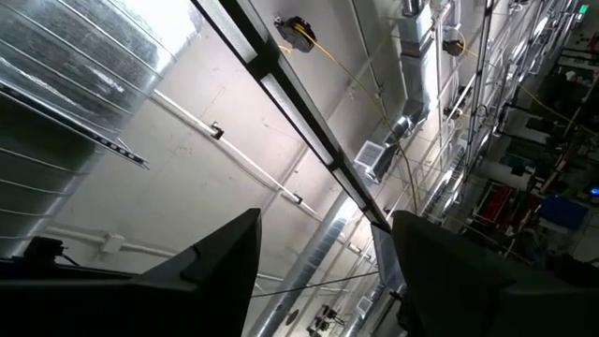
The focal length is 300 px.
distance from camera to point (573, 142) = 4.4m
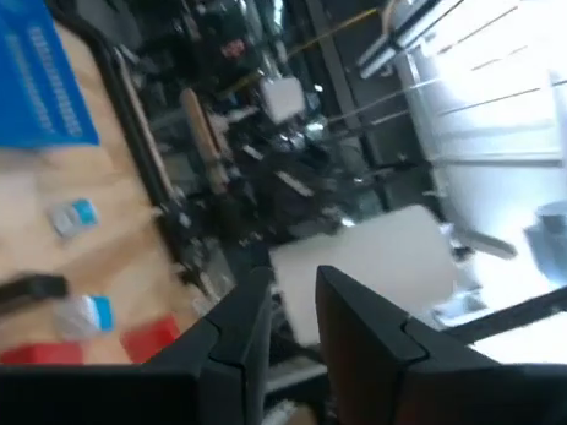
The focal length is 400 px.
distance from camera to point (236, 53) = 3.0m
